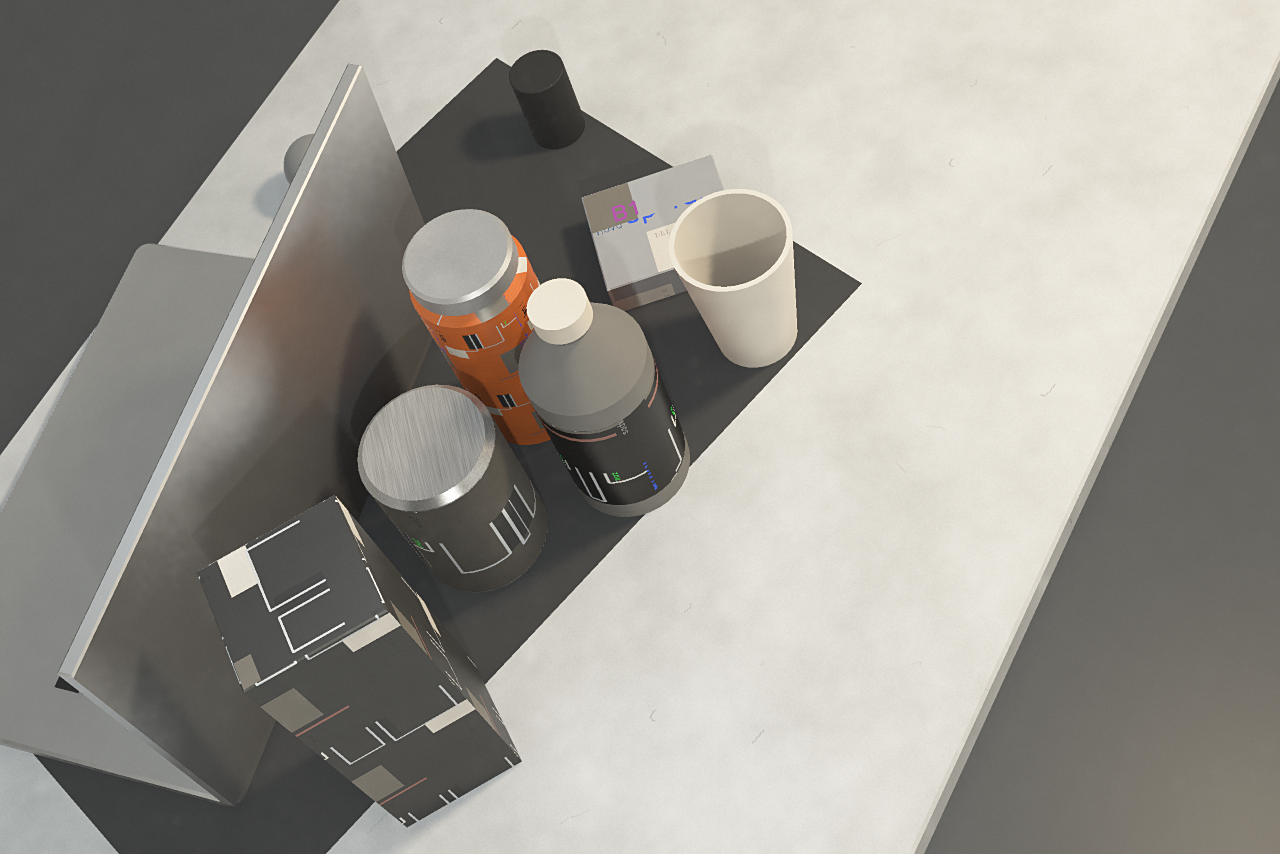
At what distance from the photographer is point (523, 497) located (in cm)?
87.1

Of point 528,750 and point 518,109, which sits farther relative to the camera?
point 518,109

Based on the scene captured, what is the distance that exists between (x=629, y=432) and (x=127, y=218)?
1.33 meters

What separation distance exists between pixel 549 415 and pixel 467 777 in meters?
0.19

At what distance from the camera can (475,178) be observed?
105.7cm

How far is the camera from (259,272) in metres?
0.77

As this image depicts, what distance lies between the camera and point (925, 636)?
0.84 metres

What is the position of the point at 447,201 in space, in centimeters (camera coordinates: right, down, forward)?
(-12.5, -14.6, 105.3)

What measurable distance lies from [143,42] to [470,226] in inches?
57.93

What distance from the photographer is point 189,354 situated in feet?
3.35

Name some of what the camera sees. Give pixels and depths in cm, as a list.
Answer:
- bottle (602,401): 80.9 cm
- cylinder (547,99): 101.3 cm

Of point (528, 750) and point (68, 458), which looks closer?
point (528, 750)

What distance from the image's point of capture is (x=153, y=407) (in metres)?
1.01

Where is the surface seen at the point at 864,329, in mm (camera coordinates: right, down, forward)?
(129, -56, 936)

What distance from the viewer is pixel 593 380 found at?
2.636 ft

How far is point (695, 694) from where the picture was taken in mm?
849

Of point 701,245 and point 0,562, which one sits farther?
point 0,562

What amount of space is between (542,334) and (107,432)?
0.36 metres
